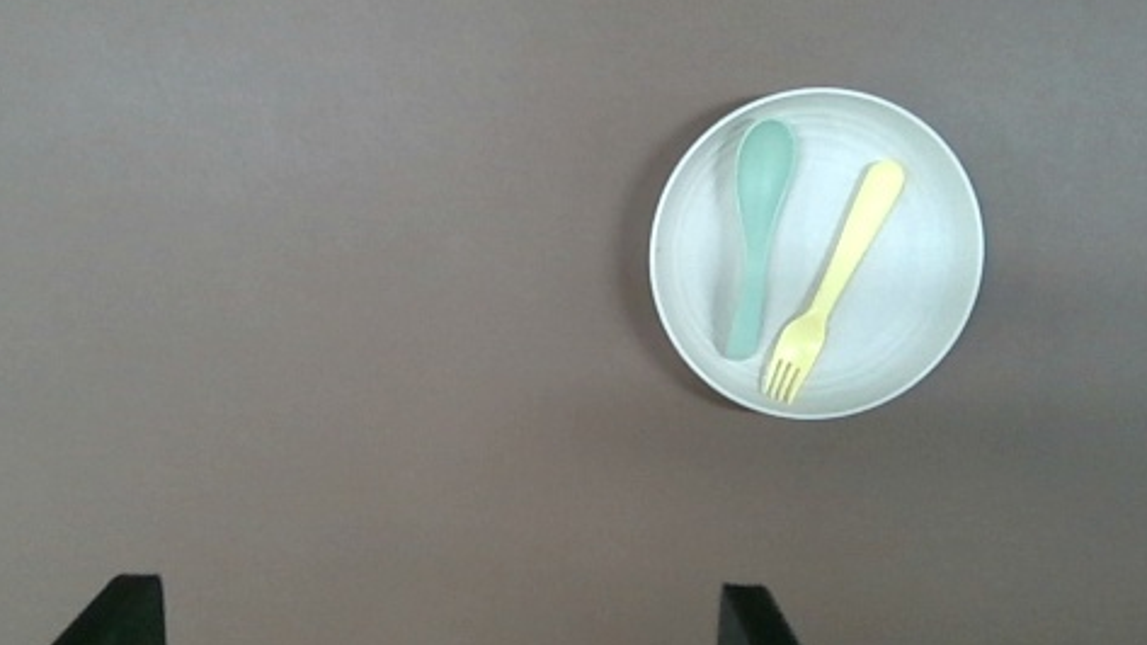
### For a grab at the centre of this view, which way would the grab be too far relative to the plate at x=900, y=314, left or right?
left

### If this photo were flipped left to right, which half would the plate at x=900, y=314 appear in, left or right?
left

